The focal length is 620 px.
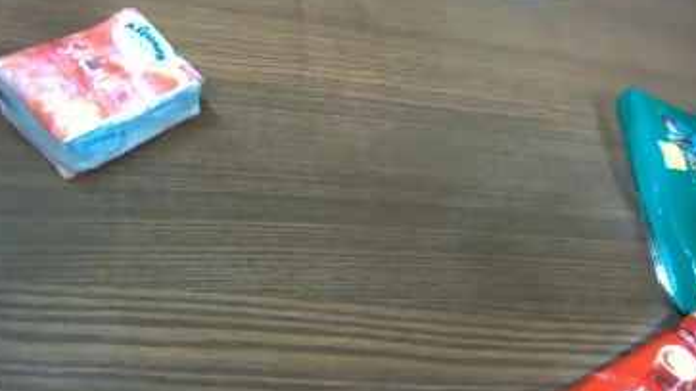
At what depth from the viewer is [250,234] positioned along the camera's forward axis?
10.50 inches

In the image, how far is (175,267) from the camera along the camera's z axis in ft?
0.815

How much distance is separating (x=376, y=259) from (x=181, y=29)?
0.158 metres

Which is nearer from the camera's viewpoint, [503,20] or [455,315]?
[455,315]

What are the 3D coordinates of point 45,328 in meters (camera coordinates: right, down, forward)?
(-0.111, 0.049, 0.220)

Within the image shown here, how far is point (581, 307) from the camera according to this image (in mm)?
296

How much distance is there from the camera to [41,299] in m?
0.226

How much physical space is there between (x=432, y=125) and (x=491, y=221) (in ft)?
0.203

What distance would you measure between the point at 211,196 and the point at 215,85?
66 millimetres

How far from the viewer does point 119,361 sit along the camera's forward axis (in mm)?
222

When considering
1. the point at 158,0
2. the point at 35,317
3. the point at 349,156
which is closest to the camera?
the point at 35,317

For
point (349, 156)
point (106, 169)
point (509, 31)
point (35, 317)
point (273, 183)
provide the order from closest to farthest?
1. point (35, 317)
2. point (106, 169)
3. point (273, 183)
4. point (349, 156)
5. point (509, 31)

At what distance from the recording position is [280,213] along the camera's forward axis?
0.278m

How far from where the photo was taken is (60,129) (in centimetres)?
23.6

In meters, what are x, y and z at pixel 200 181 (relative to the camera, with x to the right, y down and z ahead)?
(-0.066, -0.006, 0.275)

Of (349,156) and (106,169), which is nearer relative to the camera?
(106,169)

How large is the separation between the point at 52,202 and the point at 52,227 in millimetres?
12

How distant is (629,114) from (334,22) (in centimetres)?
18.0

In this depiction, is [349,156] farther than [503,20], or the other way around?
[503,20]

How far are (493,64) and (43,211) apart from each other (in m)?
0.263

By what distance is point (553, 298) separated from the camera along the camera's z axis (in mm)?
295

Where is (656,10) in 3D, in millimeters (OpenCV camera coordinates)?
(226, -135, 471)

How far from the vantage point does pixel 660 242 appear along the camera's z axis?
0.326m
